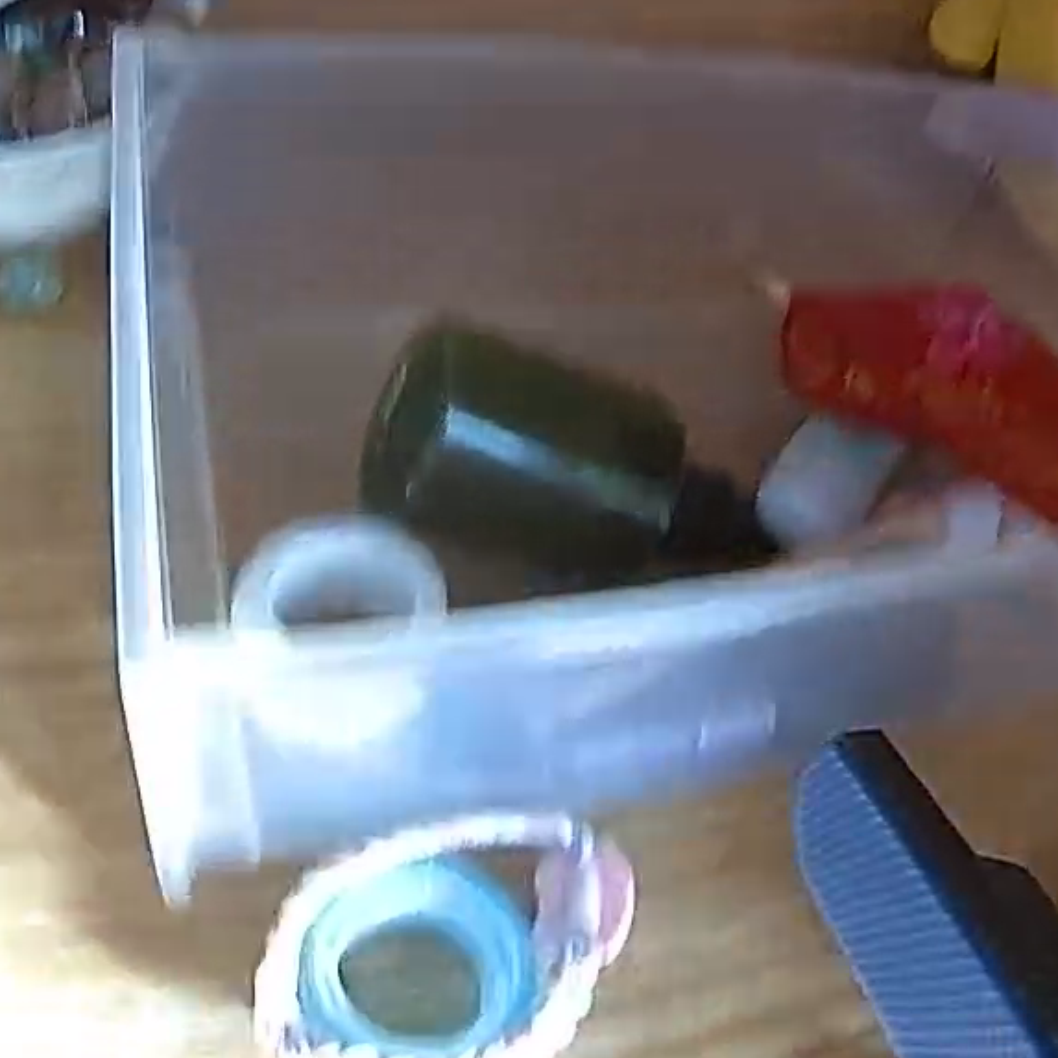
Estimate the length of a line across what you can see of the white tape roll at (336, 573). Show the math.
Real span ≈ 3.6 cm
Edges: (235, 582), (435, 561)
Span in the image = √((435 - 235)² + (582 - 561)²) = 201 px
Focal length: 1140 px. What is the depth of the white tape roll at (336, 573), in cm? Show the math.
Depth = focal length × real span / span in the image = 1140 × 3.6 / 201 = 20.4 cm
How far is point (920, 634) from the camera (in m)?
0.17
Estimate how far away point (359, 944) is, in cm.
18.0
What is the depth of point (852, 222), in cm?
30.9
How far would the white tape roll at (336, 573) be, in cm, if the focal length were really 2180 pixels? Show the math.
Depth = focal length × real span / span in the image = 2180 × 3.6 / 201 = 39.0 cm
